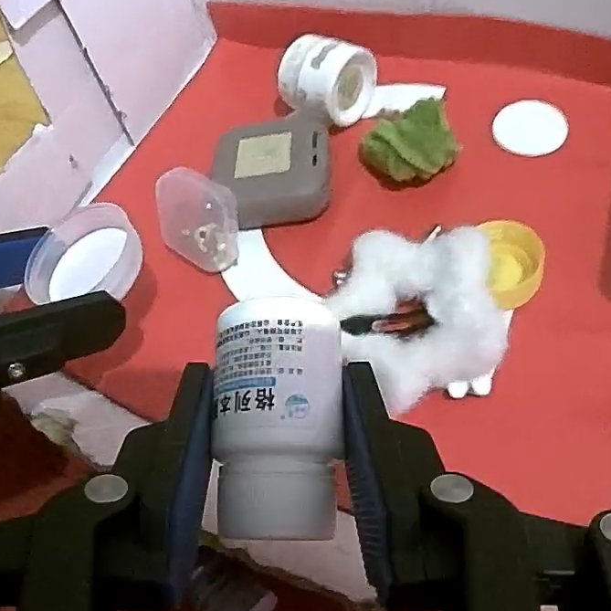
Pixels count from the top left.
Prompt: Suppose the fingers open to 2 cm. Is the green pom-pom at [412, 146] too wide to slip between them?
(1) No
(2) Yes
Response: 2

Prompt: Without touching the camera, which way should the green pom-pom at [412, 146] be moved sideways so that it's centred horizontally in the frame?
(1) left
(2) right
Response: 1

